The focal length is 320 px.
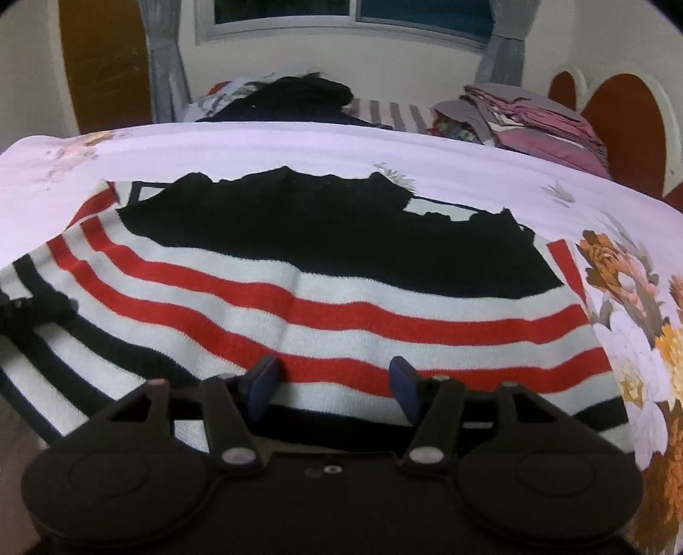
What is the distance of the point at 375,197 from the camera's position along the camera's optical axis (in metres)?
0.270

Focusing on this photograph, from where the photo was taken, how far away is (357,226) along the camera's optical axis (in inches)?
9.67

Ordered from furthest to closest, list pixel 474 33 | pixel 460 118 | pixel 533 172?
pixel 474 33, pixel 460 118, pixel 533 172

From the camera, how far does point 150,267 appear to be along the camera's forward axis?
0.644ft

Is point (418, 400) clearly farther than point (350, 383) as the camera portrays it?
No

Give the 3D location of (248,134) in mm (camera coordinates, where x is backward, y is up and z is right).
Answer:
(-374, 207, -115)

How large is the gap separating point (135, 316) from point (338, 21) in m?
1.781

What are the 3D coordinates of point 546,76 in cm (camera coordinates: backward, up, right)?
(-116.7, 119.9, 117.9)

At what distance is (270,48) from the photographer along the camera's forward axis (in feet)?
4.340

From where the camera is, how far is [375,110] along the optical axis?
1324mm

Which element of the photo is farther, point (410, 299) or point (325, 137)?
point (325, 137)

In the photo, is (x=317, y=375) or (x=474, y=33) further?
(x=474, y=33)

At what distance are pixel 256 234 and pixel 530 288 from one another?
0.656 ft

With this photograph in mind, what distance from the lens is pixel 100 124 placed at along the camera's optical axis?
1.568 meters

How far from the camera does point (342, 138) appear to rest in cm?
36.5

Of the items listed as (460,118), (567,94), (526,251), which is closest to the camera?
(526,251)

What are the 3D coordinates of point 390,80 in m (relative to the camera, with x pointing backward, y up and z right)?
(-1.411, 1.126, 0.294)

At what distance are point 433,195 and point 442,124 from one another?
1.049m

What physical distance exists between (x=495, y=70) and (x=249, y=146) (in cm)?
160.6

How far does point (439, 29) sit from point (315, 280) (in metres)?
1.793

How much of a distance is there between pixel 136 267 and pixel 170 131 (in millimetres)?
329

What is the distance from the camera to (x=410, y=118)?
1.275 m

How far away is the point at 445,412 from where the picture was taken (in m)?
0.075
